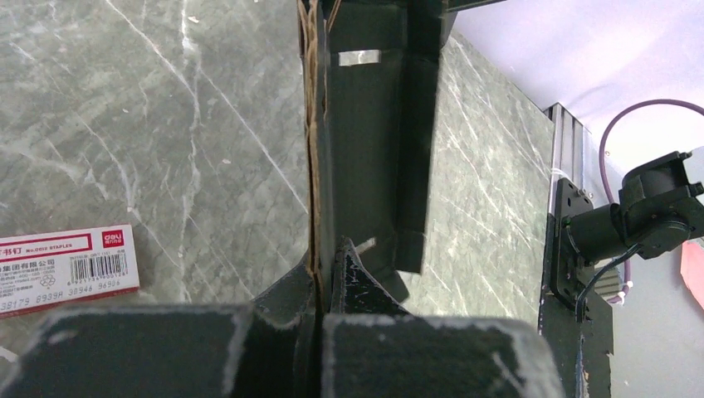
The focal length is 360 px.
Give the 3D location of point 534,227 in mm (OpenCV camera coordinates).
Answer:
(230, 33, 449)

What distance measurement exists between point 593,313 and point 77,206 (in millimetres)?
524

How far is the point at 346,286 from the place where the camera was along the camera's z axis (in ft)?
0.301

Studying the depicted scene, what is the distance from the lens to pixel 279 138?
30.7 cm

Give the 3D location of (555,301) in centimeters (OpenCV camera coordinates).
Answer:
(23.6, 11.6, 41.0)

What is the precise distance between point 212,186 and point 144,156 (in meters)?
0.049

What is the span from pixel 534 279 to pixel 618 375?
15.2 centimetres

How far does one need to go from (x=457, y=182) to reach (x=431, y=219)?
7.2cm

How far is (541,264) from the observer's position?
0.426m

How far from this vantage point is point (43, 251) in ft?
0.607

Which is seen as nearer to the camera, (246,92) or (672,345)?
(246,92)

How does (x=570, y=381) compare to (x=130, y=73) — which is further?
(x=570, y=381)

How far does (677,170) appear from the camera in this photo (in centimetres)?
36.4

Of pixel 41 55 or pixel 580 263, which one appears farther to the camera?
pixel 580 263

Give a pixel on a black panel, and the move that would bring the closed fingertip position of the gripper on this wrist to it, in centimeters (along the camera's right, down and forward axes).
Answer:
(365, 142), offset (1.5, -5.3, 6.9)

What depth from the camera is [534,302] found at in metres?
0.391

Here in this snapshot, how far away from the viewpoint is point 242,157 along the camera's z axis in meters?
0.282

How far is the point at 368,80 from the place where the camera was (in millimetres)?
206
